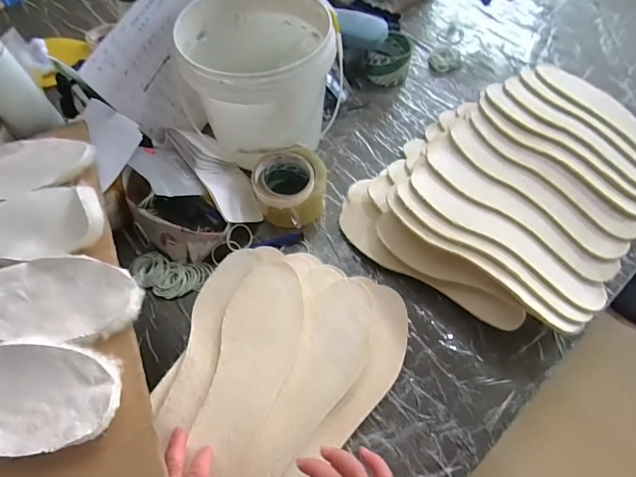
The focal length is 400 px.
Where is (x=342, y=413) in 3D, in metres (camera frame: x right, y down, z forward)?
(0.027, 0.197, 0.452)

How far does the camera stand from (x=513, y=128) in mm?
578

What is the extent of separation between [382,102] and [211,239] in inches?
15.98

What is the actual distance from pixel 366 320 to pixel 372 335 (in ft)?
0.067

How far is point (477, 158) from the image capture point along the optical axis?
569 millimetres

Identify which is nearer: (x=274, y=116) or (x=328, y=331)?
(x=328, y=331)

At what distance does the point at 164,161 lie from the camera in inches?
21.70

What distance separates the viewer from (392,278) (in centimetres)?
55.4

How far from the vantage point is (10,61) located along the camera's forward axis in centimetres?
50.0

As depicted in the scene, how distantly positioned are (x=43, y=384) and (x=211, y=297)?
7.37 inches

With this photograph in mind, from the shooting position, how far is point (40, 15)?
0.860 meters

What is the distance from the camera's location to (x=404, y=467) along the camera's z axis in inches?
17.05

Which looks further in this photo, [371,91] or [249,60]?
[371,91]

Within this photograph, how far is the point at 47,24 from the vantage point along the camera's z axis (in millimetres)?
847

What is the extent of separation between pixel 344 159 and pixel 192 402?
424mm

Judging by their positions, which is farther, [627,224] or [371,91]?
[371,91]

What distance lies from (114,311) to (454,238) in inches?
15.48

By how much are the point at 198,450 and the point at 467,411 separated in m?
0.300

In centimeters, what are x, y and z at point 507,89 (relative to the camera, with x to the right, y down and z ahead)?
(29.1, -22.9, 61.5)

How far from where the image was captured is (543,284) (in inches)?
18.34

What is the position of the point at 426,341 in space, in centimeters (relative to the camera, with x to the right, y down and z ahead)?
(13.7, 13.0, 50.7)

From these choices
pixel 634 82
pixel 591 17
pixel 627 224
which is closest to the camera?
pixel 627 224

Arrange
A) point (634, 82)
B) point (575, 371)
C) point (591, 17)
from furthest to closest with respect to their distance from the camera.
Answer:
point (575, 371), point (591, 17), point (634, 82)
